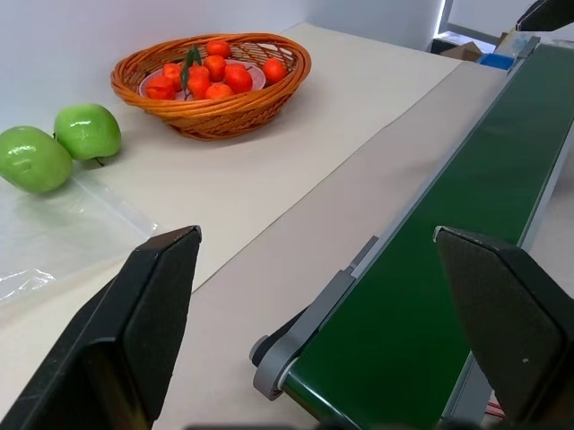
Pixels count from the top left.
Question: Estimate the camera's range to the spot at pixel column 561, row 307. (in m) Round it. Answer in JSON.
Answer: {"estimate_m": 0.06}

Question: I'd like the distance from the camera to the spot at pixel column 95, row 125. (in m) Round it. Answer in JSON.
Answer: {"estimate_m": 0.42}

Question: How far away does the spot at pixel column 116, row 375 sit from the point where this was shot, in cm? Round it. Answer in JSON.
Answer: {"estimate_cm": 6}

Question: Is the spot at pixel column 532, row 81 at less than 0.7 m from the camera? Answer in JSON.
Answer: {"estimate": true}

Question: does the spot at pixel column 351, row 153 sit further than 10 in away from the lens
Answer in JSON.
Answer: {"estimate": true}

